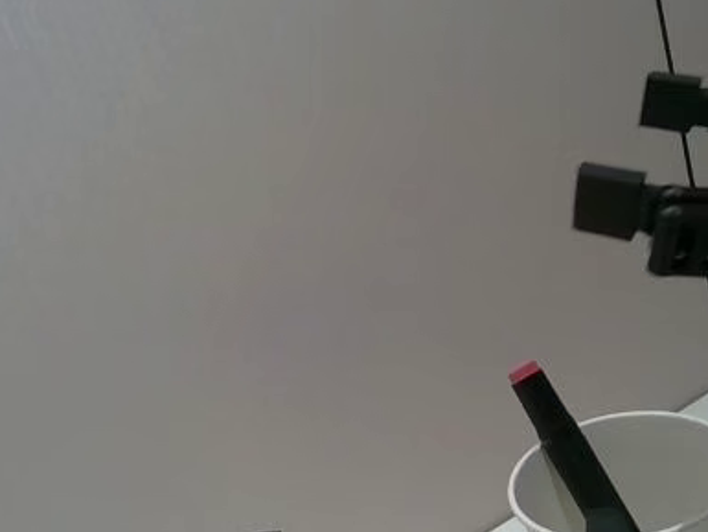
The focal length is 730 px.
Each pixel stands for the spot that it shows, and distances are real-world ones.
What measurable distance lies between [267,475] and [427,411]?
0.098 meters

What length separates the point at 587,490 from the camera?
0.284 metres

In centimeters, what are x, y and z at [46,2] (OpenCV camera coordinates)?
(-12.9, -11.0, 32.0)

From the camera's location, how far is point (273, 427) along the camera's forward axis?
377 millimetres

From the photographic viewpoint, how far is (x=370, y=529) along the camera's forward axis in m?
0.405

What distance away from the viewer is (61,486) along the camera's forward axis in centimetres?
33.8

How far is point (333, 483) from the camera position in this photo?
1.293 feet

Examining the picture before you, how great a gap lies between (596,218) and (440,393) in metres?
0.232

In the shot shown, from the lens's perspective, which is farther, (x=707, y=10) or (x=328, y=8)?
(x=707, y=10)

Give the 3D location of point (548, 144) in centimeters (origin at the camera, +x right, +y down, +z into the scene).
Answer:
(11.7, -7.2, 43.1)

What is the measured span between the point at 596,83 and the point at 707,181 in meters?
0.118

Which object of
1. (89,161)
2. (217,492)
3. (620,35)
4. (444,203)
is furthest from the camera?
(620,35)

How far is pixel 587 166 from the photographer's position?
0.201 m

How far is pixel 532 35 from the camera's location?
41.9 cm

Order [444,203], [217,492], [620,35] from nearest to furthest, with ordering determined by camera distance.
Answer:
1. [217,492]
2. [444,203]
3. [620,35]

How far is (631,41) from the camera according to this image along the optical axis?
0.447 metres

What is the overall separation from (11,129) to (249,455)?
0.614 feet

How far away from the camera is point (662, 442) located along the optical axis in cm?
29.2

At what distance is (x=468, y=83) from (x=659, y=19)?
0.150 metres

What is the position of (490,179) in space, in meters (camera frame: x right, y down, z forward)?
(0.079, -0.050, 0.417)

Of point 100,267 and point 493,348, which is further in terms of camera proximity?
point 493,348

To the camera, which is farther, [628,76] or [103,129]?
[628,76]

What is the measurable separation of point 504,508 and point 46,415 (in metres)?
0.271
